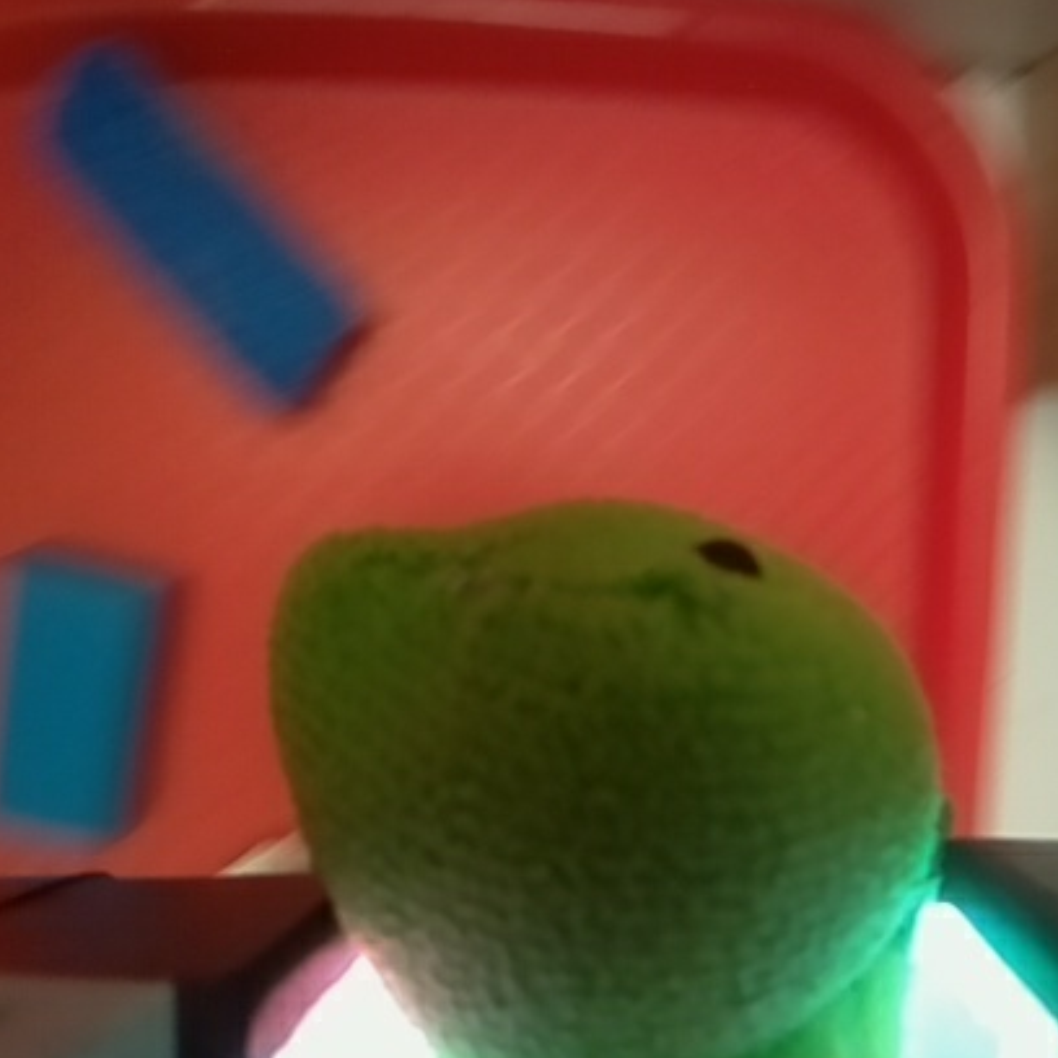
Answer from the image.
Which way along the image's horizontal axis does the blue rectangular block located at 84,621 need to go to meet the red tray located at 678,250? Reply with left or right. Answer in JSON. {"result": "right"}
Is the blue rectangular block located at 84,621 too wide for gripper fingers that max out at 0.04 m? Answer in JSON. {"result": false}
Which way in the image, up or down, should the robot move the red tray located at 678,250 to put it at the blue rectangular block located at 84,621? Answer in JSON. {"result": "down"}
